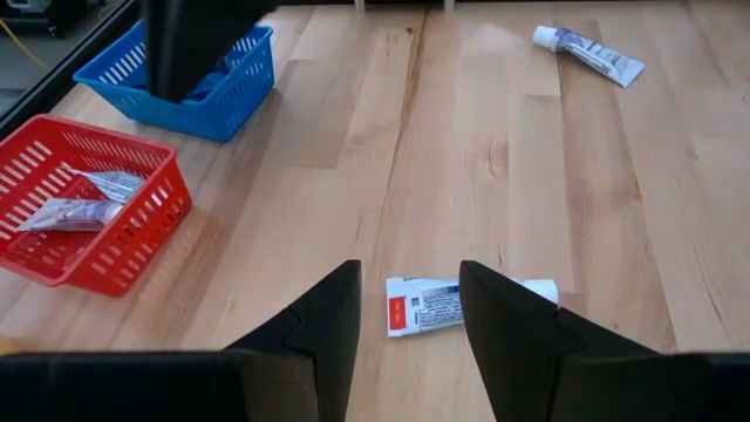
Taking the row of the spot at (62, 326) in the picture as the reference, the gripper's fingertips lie above it.
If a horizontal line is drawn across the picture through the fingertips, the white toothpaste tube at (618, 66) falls above it.
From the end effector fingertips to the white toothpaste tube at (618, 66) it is 349 mm.
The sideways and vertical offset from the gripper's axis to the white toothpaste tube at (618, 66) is 208 mm right and 66 mm up.
